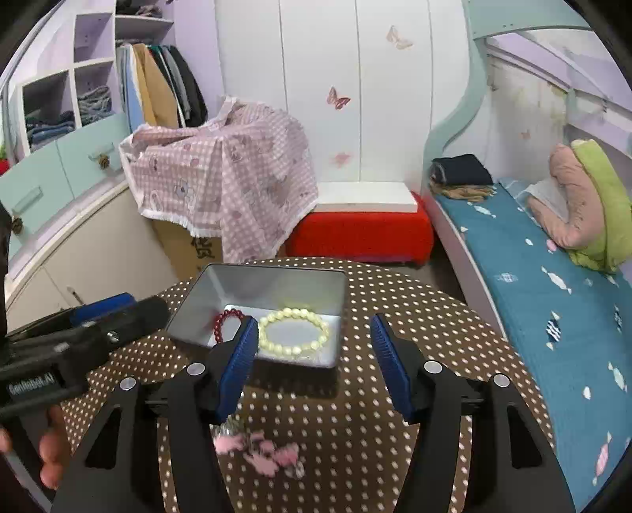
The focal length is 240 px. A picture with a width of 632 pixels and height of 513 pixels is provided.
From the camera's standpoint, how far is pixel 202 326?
0.228 m

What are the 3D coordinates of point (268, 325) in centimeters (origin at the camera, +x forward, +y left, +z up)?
(25.4, 4.5, -6.8)

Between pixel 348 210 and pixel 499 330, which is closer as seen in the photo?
pixel 499 330

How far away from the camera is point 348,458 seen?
14.3 centimetres

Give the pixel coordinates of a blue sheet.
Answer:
(545,284)

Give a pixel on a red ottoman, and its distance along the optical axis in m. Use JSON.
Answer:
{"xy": [363, 233], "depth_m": 1.185}

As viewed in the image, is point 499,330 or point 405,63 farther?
point 405,63

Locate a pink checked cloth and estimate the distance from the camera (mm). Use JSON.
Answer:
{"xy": [225, 174], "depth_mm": 639}

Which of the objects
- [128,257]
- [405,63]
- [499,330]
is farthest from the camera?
[405,63]

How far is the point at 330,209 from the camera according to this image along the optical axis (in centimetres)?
119.0

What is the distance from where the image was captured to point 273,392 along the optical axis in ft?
0.641

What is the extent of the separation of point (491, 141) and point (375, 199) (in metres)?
0.892

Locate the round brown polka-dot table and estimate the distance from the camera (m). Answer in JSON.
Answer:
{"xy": [415, 316], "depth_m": 0.245}

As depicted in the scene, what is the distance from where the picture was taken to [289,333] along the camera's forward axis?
24.5 cm

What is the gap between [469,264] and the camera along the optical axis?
2.518 feet

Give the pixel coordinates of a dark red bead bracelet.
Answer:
(220, 321)

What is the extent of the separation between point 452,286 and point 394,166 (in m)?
0.765

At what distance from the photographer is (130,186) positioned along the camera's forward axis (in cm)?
68.2

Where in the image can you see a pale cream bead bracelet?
(294,330)

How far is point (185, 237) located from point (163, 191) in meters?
0.212

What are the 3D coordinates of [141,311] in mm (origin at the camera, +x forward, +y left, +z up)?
(100, 85, -25)

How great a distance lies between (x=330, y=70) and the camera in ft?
3.249

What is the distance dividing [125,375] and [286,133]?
1.058 metres
